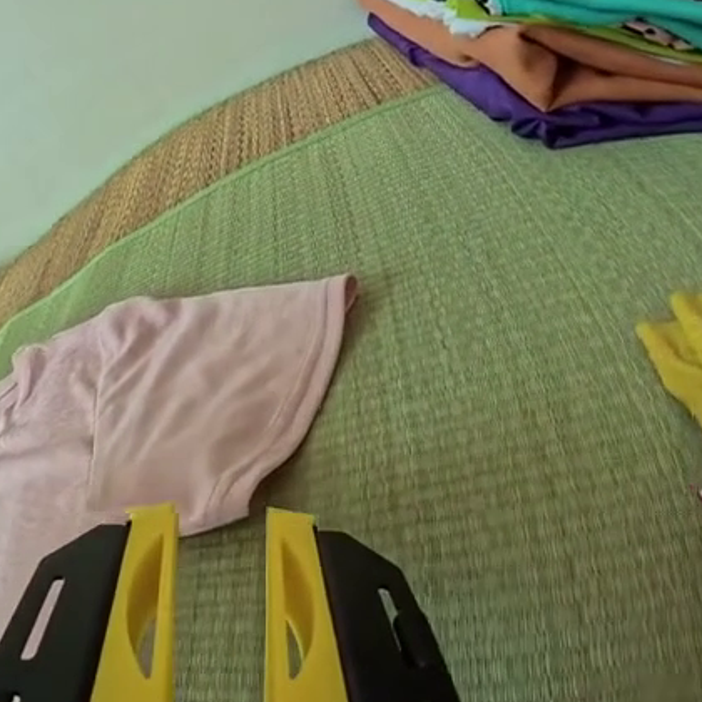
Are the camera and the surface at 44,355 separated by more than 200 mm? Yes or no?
yes
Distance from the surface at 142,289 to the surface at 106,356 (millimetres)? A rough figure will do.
74
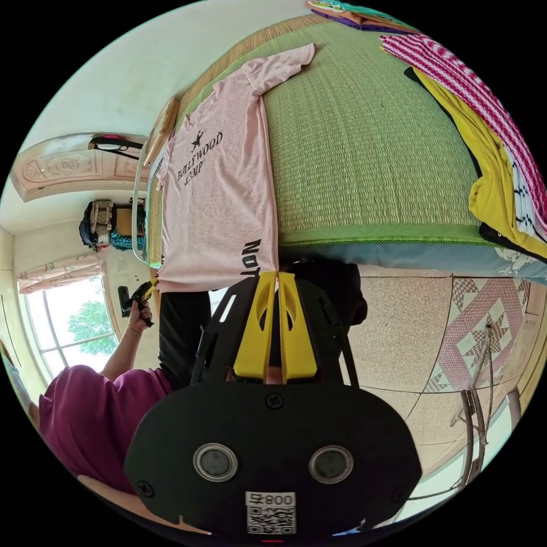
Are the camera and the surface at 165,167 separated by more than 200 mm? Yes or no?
yes
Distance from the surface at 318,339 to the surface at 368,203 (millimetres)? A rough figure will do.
148
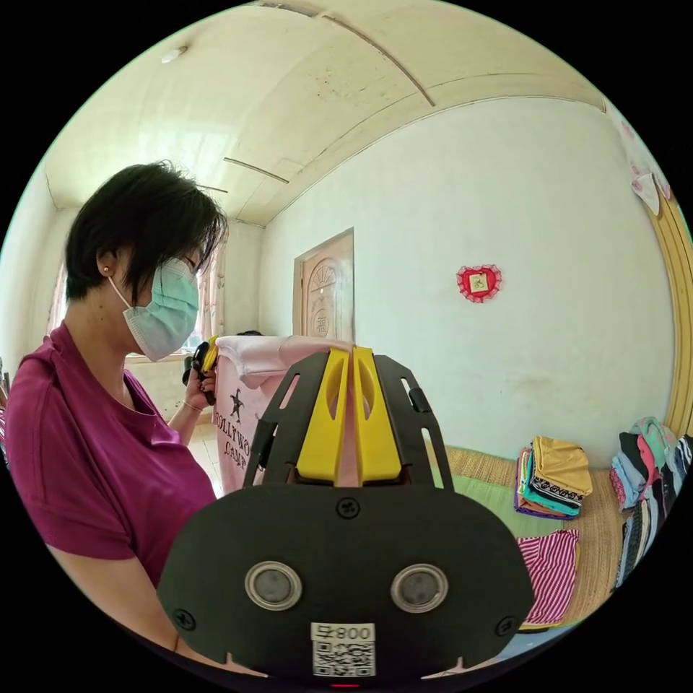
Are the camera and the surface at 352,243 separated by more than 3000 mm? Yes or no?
no
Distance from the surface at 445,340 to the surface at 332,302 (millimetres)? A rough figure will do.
1080
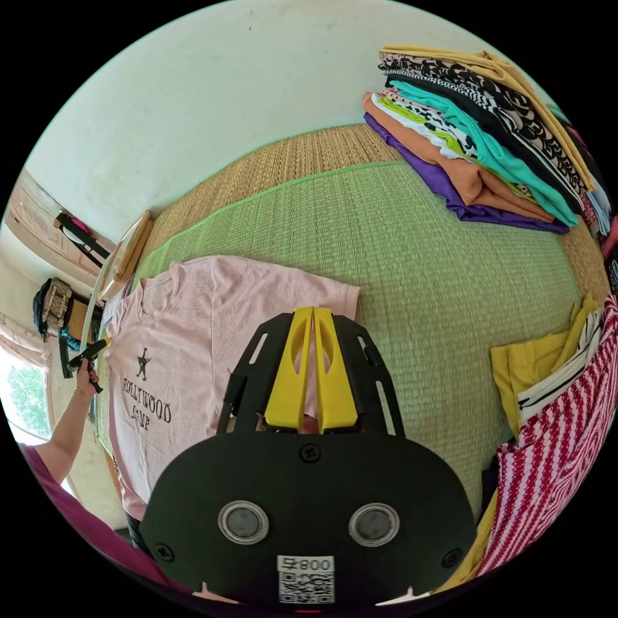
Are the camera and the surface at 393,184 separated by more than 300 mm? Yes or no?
no
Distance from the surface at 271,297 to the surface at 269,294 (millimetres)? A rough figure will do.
6
